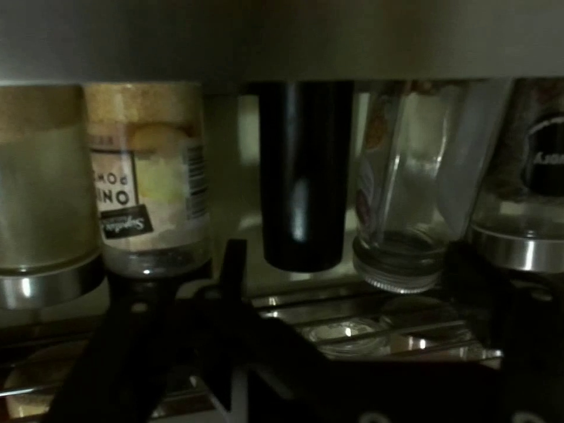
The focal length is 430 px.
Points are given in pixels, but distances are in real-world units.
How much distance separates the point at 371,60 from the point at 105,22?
2.80 inches

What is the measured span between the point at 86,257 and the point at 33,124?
51 millimetres

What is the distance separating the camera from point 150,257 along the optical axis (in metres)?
0.16

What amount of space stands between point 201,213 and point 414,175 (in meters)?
0.09

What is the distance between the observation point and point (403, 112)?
0.17 m

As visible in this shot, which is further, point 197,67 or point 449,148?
point 449,148

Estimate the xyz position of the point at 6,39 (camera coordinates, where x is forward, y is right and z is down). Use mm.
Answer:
(98, -64, -40)

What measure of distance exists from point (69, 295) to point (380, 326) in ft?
0.45

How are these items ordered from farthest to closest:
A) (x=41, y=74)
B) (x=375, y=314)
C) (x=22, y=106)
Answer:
(x=375, y=314)
(x=22, y=106)
(x=41, y=74)

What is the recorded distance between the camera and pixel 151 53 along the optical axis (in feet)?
0.35

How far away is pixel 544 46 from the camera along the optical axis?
137mm

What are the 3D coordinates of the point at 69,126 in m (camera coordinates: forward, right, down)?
(0.149, -0.075, -0.030)

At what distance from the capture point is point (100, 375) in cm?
8.6

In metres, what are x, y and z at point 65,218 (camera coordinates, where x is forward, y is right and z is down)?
(0.154, -0.079, 0.003)

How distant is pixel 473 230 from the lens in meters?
0.18

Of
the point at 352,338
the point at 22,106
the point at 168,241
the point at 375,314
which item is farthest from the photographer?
the point at 375,314

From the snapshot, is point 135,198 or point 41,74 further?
point 135,198

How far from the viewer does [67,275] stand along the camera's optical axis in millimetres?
154

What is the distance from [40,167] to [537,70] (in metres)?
0.17

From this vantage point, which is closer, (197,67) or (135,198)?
(197,67)

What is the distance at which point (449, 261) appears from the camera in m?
0.16

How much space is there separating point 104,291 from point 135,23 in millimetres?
132

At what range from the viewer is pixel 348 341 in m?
0.19
